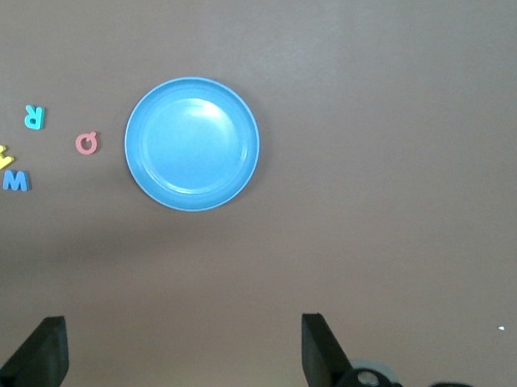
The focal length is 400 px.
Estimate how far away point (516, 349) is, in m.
0.652
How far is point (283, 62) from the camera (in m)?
0.583
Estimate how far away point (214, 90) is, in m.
0.579
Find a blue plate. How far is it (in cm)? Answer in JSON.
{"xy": [192, 137], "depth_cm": 60.0}
